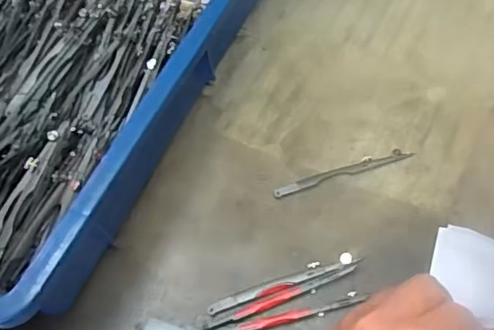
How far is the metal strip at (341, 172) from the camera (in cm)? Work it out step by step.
Opposite edges: (273, 194), (408, 152)
Physical size ≈ 10.7 cm
Size in the image = √((408 - 273)² + (194 - 152)²) = 141 px
Focal length ≈ 540 px
Distance = focal length × physical size / size in the image = 540 × 10.7 / 141 = 41.0 cm
